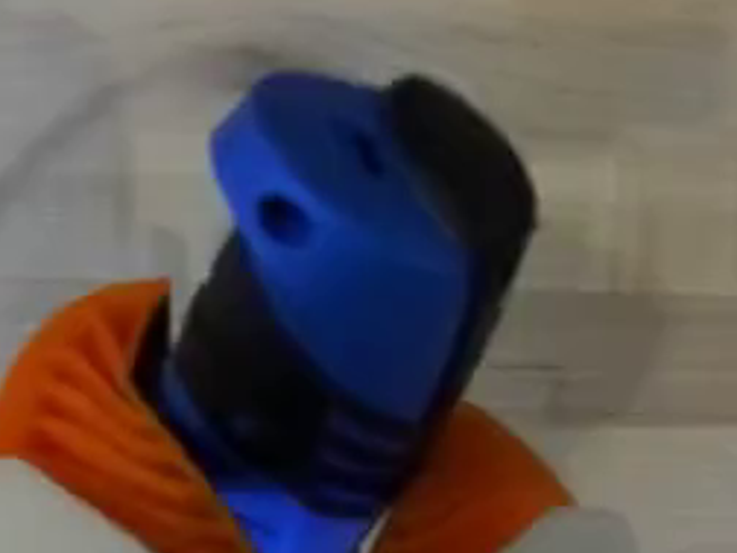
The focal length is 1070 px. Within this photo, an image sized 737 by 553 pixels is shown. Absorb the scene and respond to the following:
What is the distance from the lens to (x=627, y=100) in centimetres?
36.0

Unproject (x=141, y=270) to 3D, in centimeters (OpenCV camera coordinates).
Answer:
(-7.1, -0.2, 33.3)

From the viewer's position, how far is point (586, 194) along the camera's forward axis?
1.183 ft

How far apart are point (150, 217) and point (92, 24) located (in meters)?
0.060

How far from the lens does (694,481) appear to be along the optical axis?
380 mm

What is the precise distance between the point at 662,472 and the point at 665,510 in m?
0.014

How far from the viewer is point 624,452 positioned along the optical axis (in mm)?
373

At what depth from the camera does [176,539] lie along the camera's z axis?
0.151 meters

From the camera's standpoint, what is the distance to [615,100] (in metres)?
0.359

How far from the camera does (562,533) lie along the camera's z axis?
157 mm

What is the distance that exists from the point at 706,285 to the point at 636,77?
2.95 inches

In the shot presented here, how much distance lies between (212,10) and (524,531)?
0.718 feet

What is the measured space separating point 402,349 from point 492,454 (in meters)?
0.025

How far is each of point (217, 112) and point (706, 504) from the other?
0.218 m

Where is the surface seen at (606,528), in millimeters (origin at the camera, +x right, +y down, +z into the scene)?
(35, 37, 158)

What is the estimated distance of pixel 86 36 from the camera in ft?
1.056

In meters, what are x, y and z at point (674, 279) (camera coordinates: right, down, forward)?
(0.103, 0.001, 0.370)

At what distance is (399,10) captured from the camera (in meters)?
0.341
